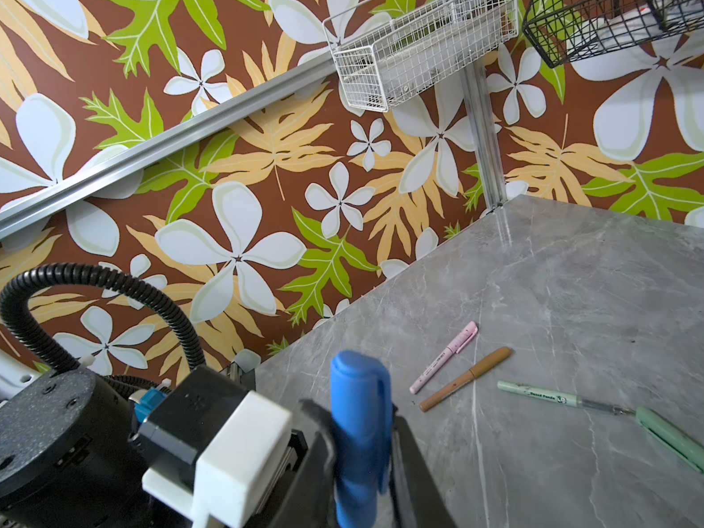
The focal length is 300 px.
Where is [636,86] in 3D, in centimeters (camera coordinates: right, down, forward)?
(40.0, -23.4, 41.0)

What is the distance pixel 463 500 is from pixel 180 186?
58.0 centimetres

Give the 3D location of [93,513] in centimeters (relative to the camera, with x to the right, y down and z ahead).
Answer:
(-12.7, 11.5, 15.1)

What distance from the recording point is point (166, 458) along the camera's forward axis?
0.354 ft

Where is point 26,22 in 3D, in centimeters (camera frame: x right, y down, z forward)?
(-42.9, -29.9, 40.8)

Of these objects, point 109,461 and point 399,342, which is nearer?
point 109,461

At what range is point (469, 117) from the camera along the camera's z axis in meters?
0.680

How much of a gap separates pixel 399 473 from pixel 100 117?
0.606 m

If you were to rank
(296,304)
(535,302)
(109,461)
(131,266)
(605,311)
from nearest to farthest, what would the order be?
(109,461), (605,311), (535,302), (131,266), (296,304)

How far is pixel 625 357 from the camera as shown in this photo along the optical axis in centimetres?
33.0

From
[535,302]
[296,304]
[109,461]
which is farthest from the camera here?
[296,304]

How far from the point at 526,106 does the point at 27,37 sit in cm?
79.3

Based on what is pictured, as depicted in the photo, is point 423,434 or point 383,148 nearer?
point 423,434

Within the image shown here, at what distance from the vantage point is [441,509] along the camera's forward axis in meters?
0.060

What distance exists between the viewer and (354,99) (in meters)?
0.531

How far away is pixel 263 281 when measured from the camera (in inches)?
24.84

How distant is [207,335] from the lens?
0.625 meters

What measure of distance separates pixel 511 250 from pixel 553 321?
183mm

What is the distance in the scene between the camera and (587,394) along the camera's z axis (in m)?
0.320

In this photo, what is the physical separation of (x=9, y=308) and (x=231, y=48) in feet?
1.604

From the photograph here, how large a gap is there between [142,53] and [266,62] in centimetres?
17.8

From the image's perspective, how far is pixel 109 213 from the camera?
50.3cm

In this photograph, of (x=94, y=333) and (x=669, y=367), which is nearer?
(x=669, y=367)
